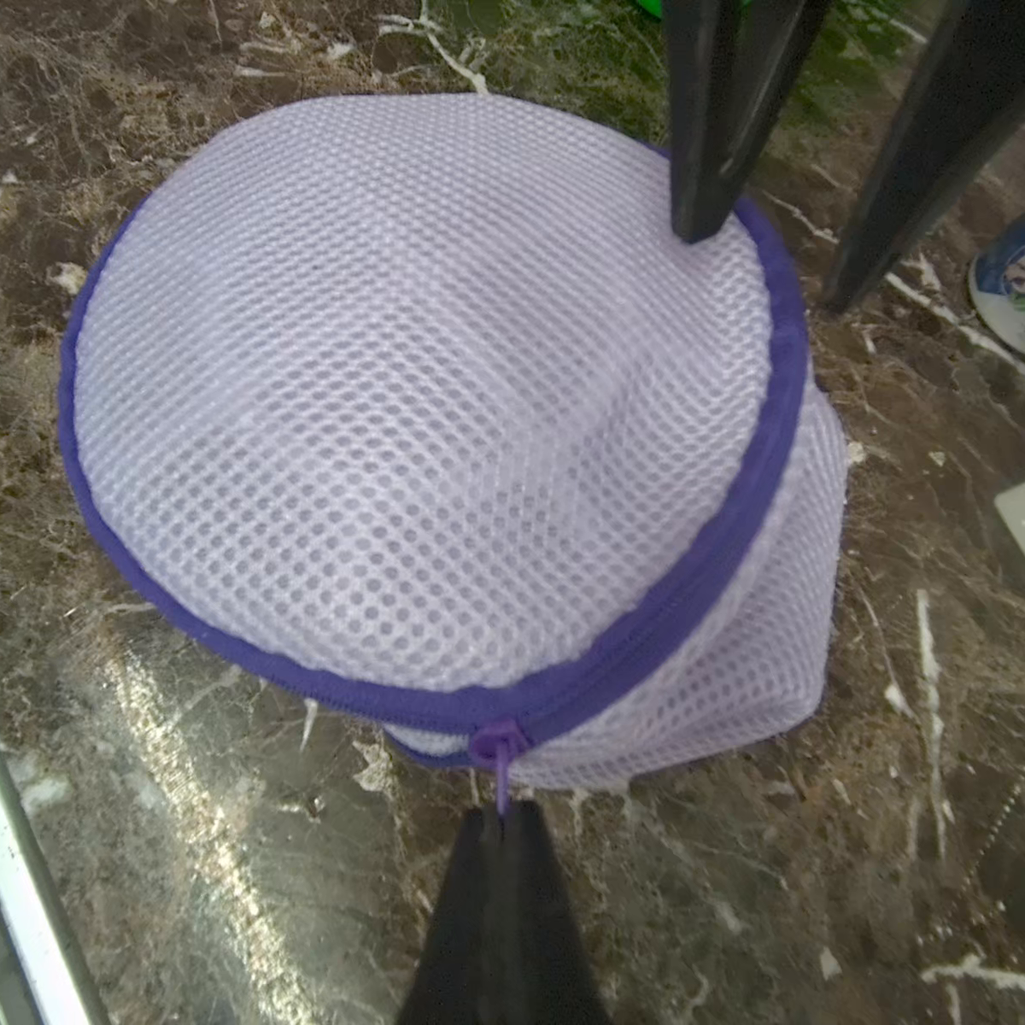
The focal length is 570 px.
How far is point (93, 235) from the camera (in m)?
0.236
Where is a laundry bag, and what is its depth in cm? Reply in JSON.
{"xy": [457, 450], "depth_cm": 10.5}
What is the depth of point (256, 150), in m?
0.141
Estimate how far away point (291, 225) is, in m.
0.129
